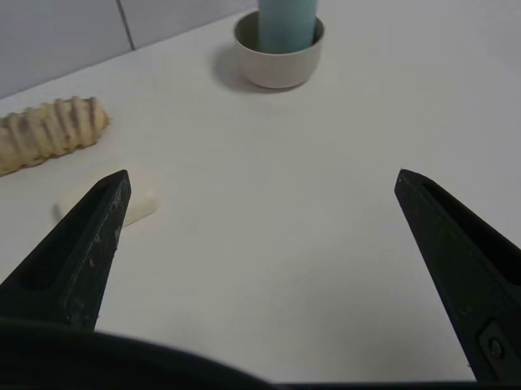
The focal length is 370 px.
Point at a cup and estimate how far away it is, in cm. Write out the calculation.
Pixel: (285, 13)
Edge pixels: (258, 18), (315, 18)
Size in pixels = 315 − 258 = 57 px
Physical size ≈ 6.6 cm
Depth = focal length × physical size ÷ size in pixels = 370 × 6.6 ÷ 57 = 42.8 cm
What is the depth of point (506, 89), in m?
0.422
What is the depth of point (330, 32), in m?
0.521
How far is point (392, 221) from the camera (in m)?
0.330
